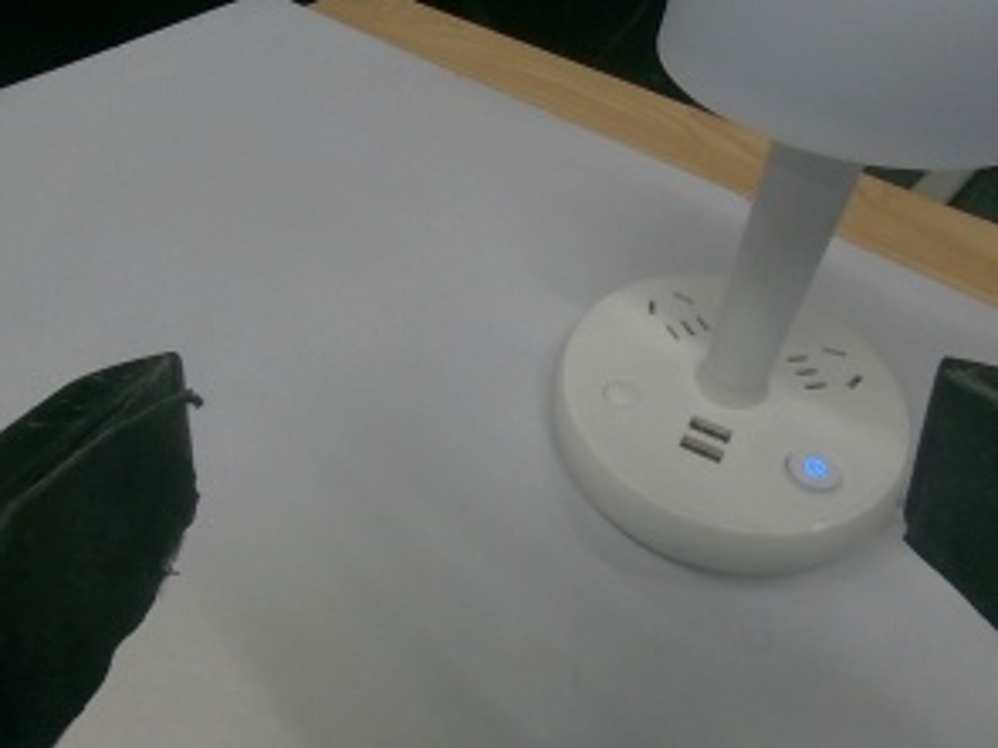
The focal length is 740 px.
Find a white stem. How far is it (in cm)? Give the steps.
Position in the image: (803, 191)
Edge pixels: (734, 262), (803, 290)
Apparent size = √((803 − 734)² + (290 − 262)²) = 74 px
Actual size ≈ 2.0 cm
Distance = focal length × actual size ÷ apparent size = 740 × 2.0 ÷ 74 = 20.0 cm
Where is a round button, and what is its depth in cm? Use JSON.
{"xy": [813, 472], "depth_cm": 22.0}
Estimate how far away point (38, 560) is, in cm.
6.1
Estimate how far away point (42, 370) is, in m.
0.289
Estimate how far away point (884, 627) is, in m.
0.220
